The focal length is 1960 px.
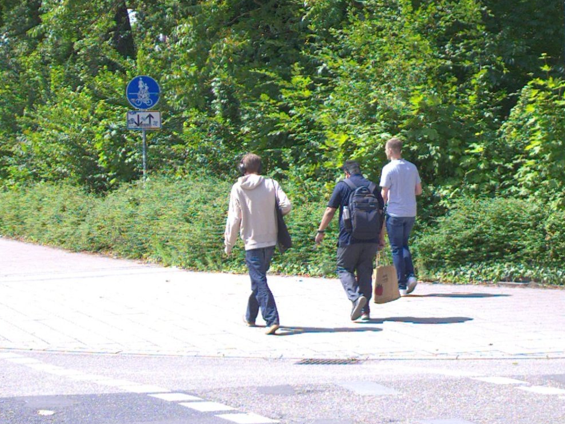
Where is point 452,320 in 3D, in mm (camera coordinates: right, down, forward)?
(1739, 1097, 19969)

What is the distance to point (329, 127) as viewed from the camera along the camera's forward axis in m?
29.1

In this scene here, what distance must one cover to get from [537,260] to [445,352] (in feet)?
22.1

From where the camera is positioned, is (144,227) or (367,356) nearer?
(367,356)

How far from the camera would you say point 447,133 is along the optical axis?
2500cm

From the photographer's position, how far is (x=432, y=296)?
22.6 meters

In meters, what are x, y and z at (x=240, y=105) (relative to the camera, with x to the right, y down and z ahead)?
(-0.69, -1.73, 32.12)

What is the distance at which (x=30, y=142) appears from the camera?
46001mm

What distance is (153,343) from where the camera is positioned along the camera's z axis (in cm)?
1867

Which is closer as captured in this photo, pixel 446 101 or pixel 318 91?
pixel 446 101

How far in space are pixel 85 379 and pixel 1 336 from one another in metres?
4.59

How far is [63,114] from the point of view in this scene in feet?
131

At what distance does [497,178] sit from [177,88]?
33.1 feet

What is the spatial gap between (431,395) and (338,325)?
258 inches

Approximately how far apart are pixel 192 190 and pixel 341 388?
17.6 m

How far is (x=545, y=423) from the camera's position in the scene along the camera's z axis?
38.7 feet

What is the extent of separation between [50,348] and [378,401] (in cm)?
605

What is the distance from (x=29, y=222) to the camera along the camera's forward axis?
43615mm

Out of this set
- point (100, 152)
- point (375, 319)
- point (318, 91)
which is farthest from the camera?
point (100, 152)

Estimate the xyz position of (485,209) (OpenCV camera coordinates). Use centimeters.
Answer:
(254, -3, 2448)

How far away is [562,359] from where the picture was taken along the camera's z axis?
1690 centimetres

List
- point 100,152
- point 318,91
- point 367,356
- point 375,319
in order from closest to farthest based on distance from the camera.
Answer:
point 367,356 < point 375,319 < point 318,91 < point 100,152

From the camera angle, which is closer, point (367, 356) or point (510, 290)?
point (367, 356)
